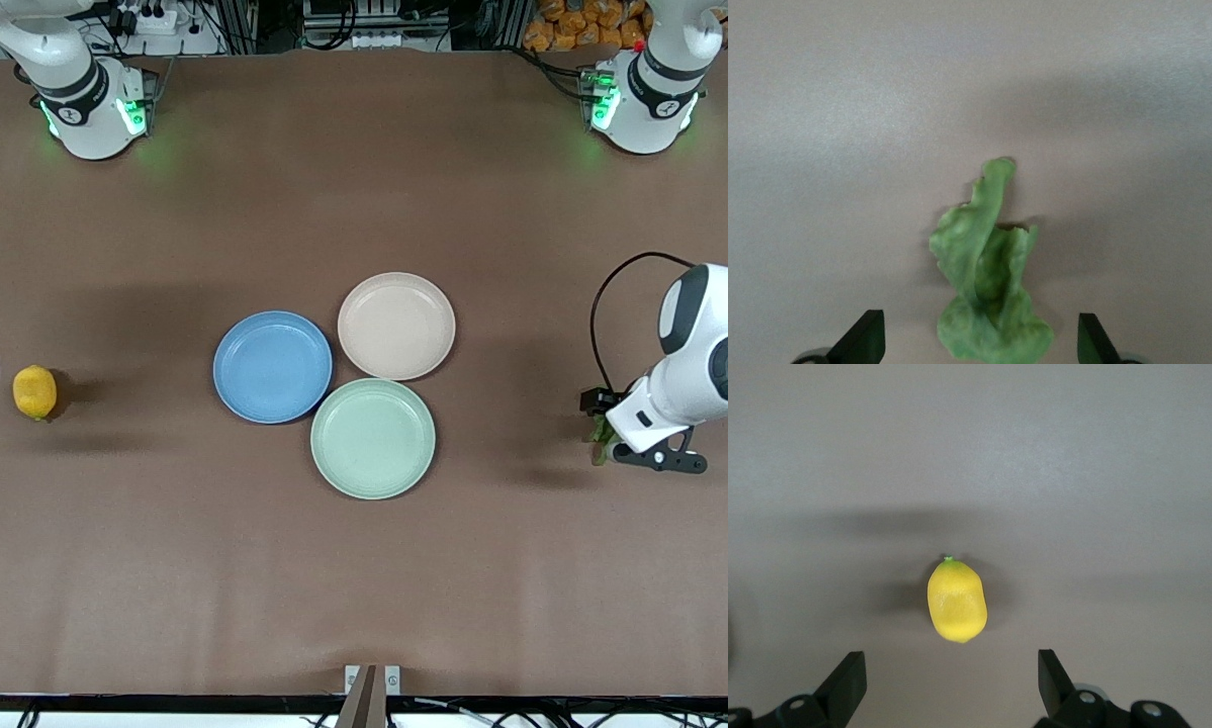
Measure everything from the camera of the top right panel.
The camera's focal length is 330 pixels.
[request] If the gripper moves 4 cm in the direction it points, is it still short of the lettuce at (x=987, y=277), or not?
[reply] no
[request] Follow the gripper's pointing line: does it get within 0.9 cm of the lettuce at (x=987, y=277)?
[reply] no
